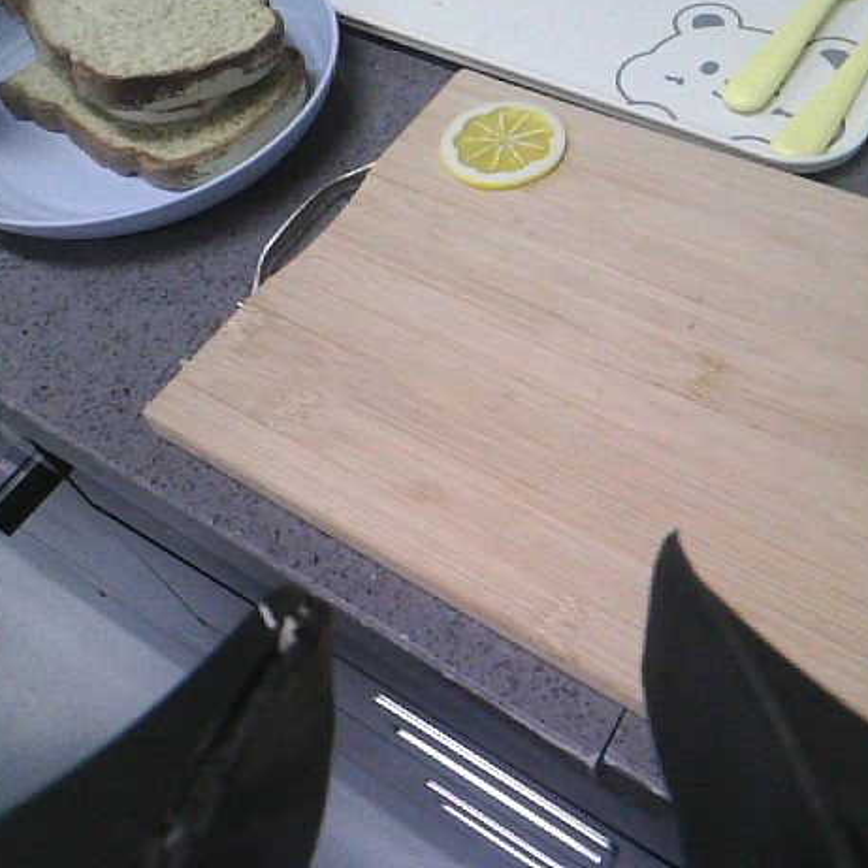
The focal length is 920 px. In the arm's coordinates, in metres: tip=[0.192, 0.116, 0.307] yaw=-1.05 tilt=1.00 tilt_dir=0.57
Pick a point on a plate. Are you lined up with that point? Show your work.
Plate: at (14, 176)
Where the gripper would land if lowered vertically: below the image
Error right in the image ≈ -0.247 m
Error up in the image ≈ 0.329 m
Image right, in the arm's axes = (cos(yaw), sin(yaw)) = (cos(-1.05), sin(-1.05)) = (0.498, -0.867)
Image up, in the arm's axes = (-sin(yaw), cos(yaw)) = (0.867, 0.498)
Move = error right × image right + error up × image up = -0.247 × (0.498, -0.867) + 0.329 × (0.867, 0.498) = (0.162, 0.378) m
Target = tip + move = (0.192, 0.116) + (0.162, 0.378) = (0.354, 0.494) m
Length of the move = √(0.162² + 0.378²) = 0.411 m
Lined up (within 0.02 m)? 0.411 ≥ 0.02, so no
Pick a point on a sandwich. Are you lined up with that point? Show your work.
Sandwich: at (164, 68)
Where the gripper would land if lowered vertically: below the image
Error right in the image ≈ -0.147 m
Error up in the image ≈ 0.323 m
Image right, in the arm's axes = (cos(yaw), sin(yaw)) = (cos(-1.05), sin(-1.05)) = (0.498, -0.867)
Image up, in the arm's axes = (-sin(yaw), cos(yaw)) = (0.867, 0.498)
Move = error right × image right + error up × image up = -0.147 × (0.498, -0.867) + 0.323 × (0.867, 0.498) = (0.207, 0.288) m
Target = tip + move = (0.192, 0.116) + (0.207, 0.288) = (0.399, 0.404) m
Length of the move = √(0.207² + 0.288²) = 0.355 m
Lined up (within 0.02 m)? 0.355 ≥ 0.02, so no
